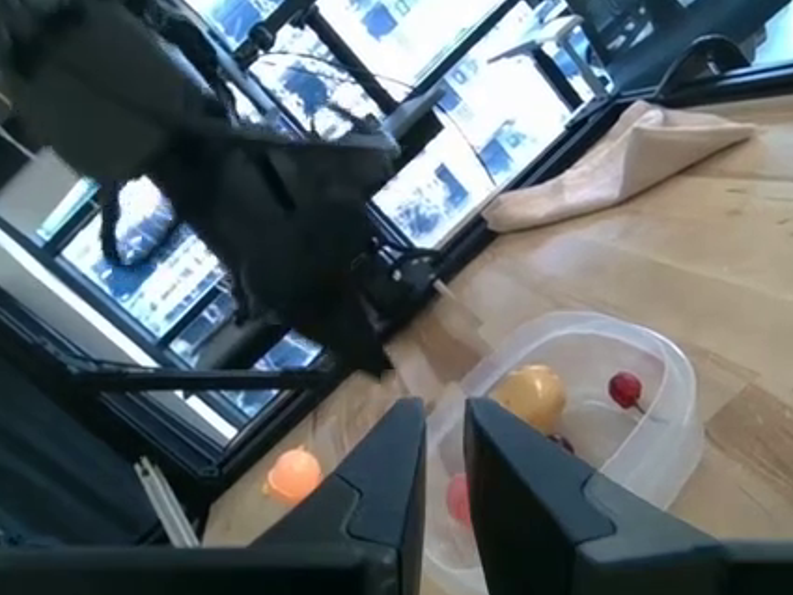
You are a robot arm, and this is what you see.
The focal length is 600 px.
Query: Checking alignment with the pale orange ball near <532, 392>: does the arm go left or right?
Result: Right
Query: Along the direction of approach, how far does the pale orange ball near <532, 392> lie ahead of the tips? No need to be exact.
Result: Approx. 238 mm
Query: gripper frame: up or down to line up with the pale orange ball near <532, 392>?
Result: Down
